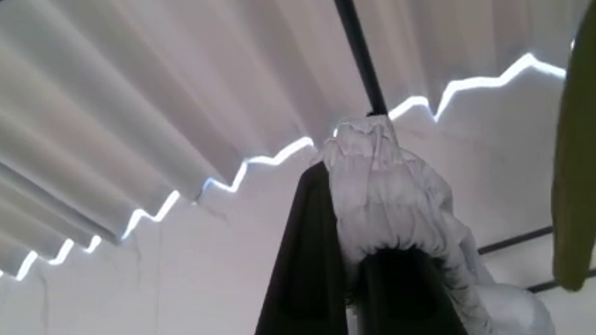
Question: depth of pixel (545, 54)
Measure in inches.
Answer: 58.4 in

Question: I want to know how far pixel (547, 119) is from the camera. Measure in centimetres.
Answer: 141.5 cm

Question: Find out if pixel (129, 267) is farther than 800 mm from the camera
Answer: yep

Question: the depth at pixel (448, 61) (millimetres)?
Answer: 1507 mm

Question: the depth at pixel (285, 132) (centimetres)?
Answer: 168.5 cm

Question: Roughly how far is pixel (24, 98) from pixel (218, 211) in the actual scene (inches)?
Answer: 29.0 in

